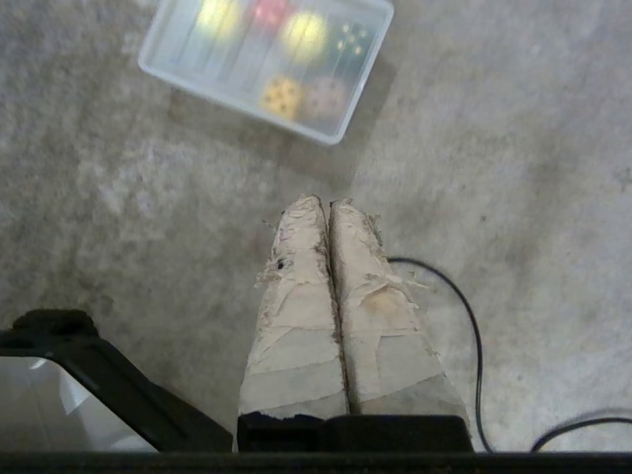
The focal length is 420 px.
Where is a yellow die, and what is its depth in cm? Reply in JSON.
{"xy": [283, 96], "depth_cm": 52.0}
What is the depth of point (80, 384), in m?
0.332
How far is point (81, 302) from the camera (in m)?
0.579
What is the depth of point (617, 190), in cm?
54.9
